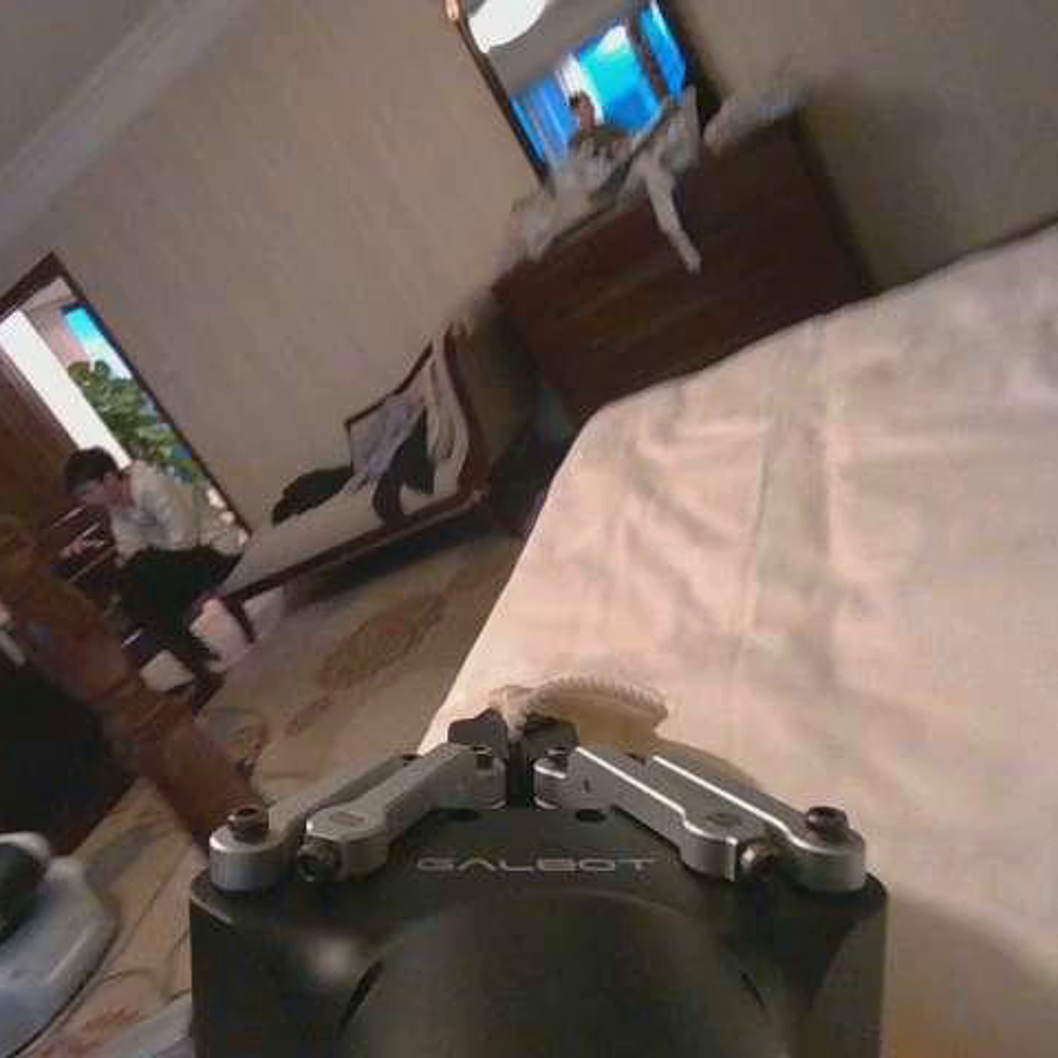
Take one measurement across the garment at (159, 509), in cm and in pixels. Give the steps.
Real size ≈ 44.2 cm
Opposite edges: (111, 511), (212, 507)
Size in pixels = √((212 - 111)² + (511 - 507)²) = 101 px
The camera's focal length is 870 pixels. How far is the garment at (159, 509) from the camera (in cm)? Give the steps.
Distance = focal length · real size / size in pixels = 870 · 44.2 / 101 = 380.7 cm
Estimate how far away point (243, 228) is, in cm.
401.7
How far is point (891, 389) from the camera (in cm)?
116.8
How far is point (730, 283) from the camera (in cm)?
295.5
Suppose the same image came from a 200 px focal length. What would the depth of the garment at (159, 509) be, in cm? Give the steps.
Distance = focal length · real size / size in pixels = 200 · 44.2 / 101 = 87.5 cm
